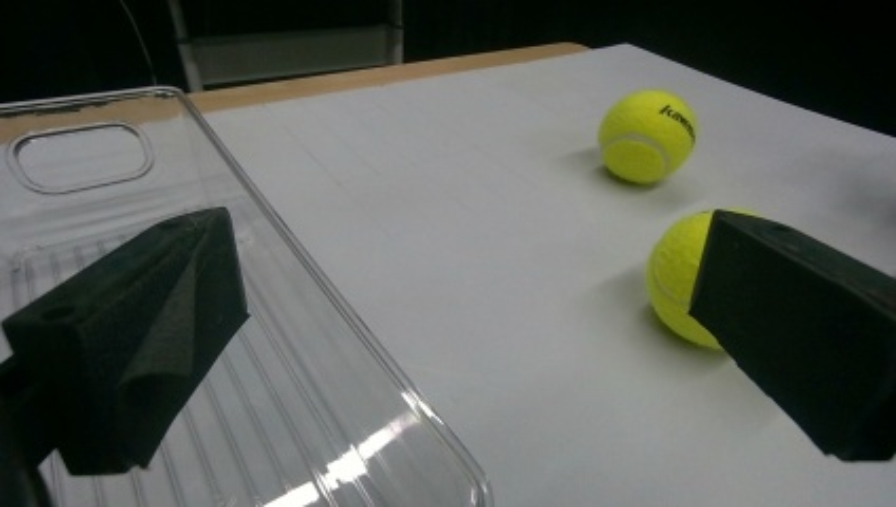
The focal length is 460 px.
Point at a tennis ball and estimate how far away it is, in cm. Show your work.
Pixel: (647, 123)
Opposite edges: (599, 136), (696, 136)
Size in the image = 696 − 599 = 97 px
Actual size ≈ 6.4 cm
Depth = focal length × actual size ÷ size in the image = 460 × 6.4 ÷ 97 = 30.4 cm
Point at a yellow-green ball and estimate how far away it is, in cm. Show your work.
Pixel: (673, 263)
Opposite edges: (677, 222), (684, 336)
Size in the image = √((684 − 677)² + (336 − 222)²) = 114 px
Actual size ≈ 5.3 cm
Depth = focal length × actual size ÷ size in the image = 460 × 5.3 ÷ 114 = 21.4 cm
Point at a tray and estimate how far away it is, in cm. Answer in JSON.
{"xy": [307, 427], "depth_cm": 17.8}
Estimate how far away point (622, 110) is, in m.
0.32
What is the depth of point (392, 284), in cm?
24.5
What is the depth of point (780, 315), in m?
0.07
